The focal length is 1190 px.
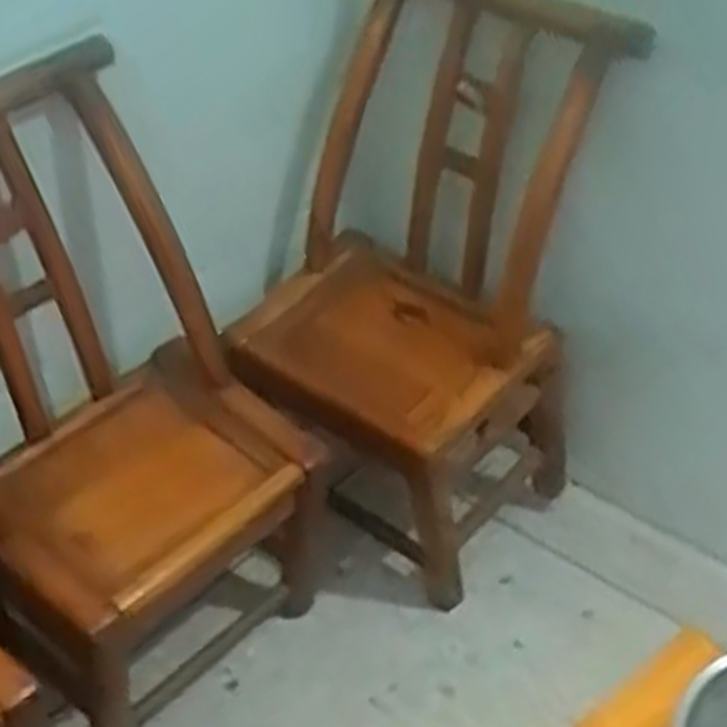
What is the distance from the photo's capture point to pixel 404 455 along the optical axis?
1.485 metres

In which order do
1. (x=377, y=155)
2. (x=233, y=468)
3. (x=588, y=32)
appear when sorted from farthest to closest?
(x=377, y=155) > (x=233, y=468) > (x=588, y=32)

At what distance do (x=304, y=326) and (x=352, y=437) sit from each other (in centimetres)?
19.6

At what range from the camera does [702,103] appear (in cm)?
159.1

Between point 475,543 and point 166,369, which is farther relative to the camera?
point 475,543

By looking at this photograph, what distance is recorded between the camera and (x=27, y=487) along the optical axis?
139.6cm

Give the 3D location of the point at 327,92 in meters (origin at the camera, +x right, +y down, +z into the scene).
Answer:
(-0.042, -0.322, 1.462)

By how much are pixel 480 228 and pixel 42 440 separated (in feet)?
1.910

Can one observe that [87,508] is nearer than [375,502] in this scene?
Yes

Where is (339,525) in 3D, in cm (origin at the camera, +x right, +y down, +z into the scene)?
(-3.2, 21.7, 159.0)

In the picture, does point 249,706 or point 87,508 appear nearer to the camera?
point 87,508

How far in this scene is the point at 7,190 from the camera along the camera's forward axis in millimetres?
1361

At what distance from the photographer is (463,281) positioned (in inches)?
59.18

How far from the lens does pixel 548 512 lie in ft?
5.639

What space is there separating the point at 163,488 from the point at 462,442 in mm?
374

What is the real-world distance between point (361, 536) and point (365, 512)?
0.198 feet

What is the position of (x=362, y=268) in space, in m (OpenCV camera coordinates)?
(-0.001, -0.124, 1.583)

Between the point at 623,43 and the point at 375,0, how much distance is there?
0.283 meters

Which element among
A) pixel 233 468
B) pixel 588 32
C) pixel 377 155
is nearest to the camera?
pixel 588 32

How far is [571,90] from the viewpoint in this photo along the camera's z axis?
4.360ft

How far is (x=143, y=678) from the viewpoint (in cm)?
168.8

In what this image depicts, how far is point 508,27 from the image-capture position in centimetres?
135.8

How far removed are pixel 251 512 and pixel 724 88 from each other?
2.669ft
